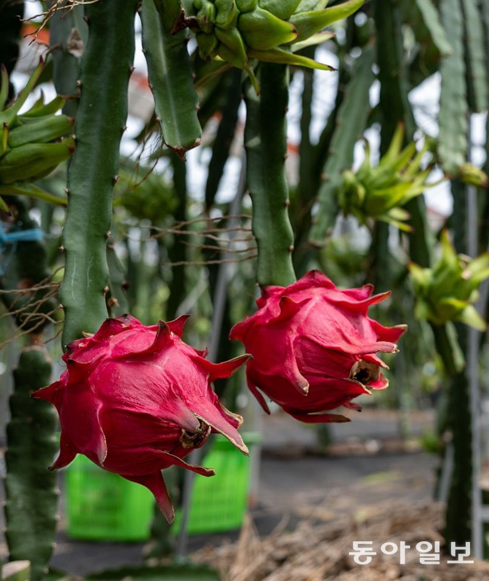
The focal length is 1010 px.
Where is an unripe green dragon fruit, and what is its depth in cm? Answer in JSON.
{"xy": [386, 183], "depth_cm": 113.7}
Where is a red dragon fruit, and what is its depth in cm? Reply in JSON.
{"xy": [139, 401], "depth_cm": 71.8}
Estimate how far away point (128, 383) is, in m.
0.723
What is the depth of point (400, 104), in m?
1.302
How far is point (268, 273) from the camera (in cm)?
88.6
